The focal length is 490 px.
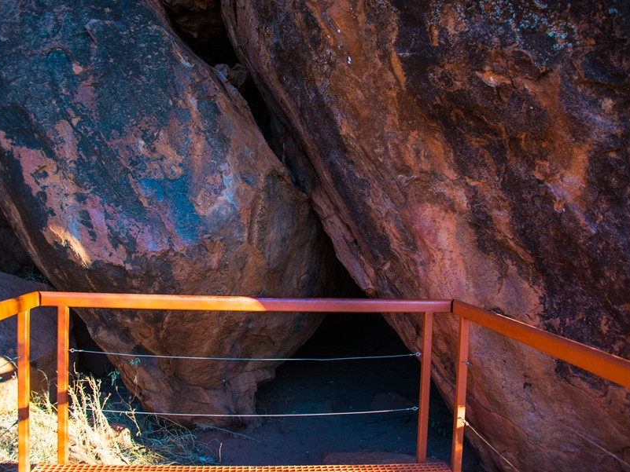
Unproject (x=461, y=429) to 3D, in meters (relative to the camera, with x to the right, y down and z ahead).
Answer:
(0.63, 0.83, 2.10)

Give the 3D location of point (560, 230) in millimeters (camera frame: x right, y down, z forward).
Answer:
(1280, -29, 2551)

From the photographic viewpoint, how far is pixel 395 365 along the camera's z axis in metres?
5.41

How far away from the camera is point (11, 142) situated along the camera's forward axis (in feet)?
10.2

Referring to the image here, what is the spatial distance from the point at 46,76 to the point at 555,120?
3.09m

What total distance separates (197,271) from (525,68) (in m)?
2.31

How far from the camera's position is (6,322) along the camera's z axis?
3709 mm

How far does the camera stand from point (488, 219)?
2800 millimetres

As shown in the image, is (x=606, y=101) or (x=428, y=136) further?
(x=428, y=136)

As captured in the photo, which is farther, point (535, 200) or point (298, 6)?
point (298, 6)

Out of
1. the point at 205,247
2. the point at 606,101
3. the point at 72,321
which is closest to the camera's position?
the point at 606,101

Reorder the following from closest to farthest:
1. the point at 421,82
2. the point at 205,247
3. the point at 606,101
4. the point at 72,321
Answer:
the point at 606,101 < the point at 421,82 < the point at 205,247 < the point at 72,321

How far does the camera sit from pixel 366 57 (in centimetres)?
294

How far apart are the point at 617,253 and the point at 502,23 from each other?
1.27 metres

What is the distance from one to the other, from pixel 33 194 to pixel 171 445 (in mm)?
2072

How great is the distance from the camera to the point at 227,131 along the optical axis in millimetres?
3490

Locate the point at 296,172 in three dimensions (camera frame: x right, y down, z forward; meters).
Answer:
(-0.15, -0.53, 4.05)

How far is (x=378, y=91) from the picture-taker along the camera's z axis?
2.95 meters

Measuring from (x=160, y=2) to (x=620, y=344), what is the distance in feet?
13.0

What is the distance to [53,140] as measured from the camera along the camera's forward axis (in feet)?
10.3

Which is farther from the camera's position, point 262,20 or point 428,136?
point 262,20

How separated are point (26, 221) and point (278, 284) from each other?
181 centimetres

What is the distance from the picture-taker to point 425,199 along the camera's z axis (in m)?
3.00
